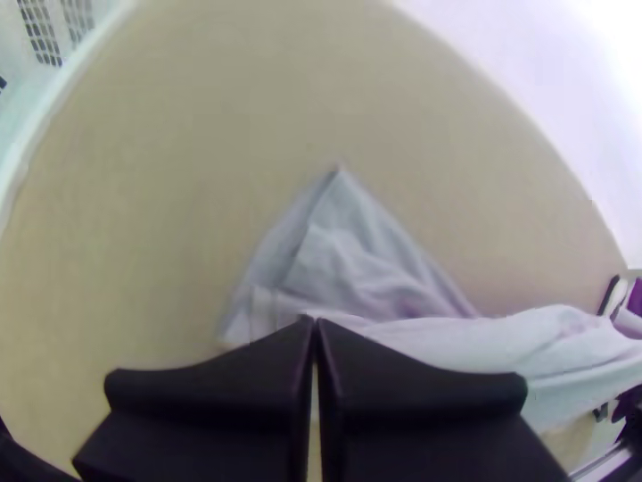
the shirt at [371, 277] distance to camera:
22.9 centimeters.
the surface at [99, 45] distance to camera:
17.2 centimeters.
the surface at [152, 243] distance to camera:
18.8 centimeters.
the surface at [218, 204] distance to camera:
20.7 centimeters.
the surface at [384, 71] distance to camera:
27.2 centimeters.
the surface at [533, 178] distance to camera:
34.9 centimeters.
